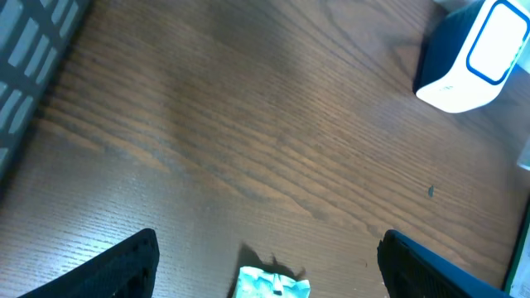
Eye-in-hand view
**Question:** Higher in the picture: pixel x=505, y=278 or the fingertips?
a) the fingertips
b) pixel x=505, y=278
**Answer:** a

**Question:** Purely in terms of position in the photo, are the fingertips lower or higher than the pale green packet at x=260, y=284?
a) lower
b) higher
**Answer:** b

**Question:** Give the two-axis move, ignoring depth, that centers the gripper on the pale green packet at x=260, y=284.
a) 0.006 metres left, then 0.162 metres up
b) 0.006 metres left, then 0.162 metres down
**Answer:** b

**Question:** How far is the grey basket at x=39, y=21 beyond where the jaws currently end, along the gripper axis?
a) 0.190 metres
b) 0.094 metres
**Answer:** b

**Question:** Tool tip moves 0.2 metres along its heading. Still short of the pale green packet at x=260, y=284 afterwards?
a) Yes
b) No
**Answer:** b

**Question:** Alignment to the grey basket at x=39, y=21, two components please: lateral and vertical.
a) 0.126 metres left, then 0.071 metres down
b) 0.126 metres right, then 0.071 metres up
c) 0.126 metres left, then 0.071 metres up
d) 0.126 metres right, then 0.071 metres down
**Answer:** c

